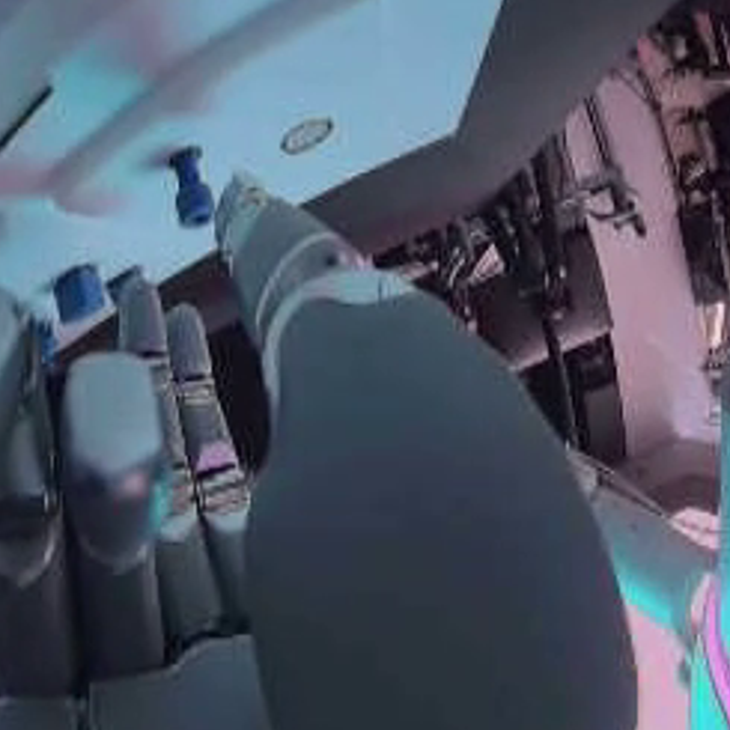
Need depth of pixel 528,266 from the camera. Give it in cm.
Answer:
From where the picture was taken, pixel 528,266 is about 61.9 cm away.
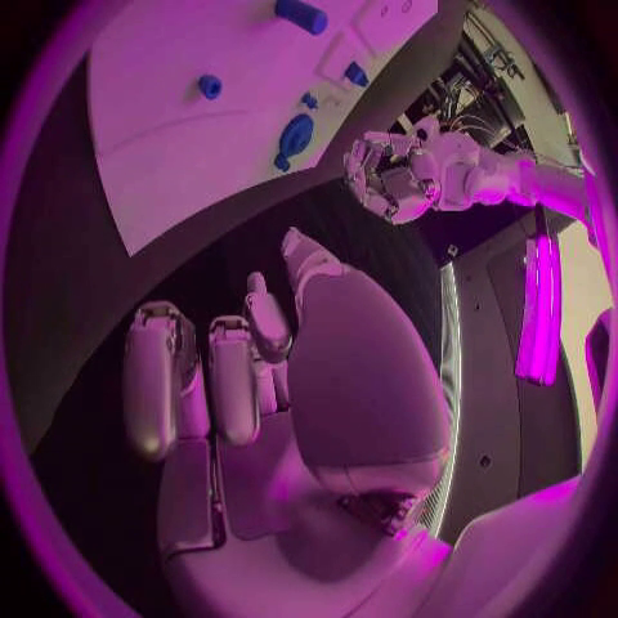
Need depth of pixel 155,223 from the camera. Give it in cm.
Answer:
From where the picture was taken, pixel 155,223 is about 13.2 cm away.
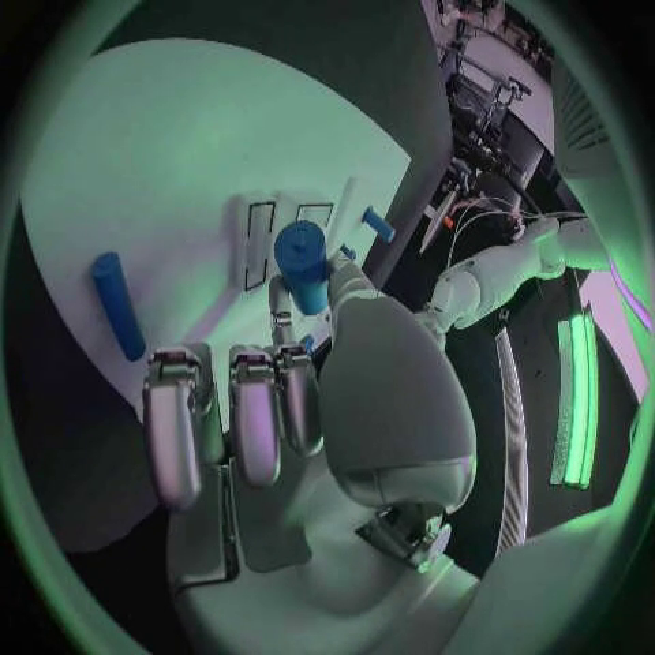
Need depth of pixel 373,148 from the camera. Give it in cm.
Answer:
From where the picture was taken, pixel 373,148 is about 15.7 cm away.
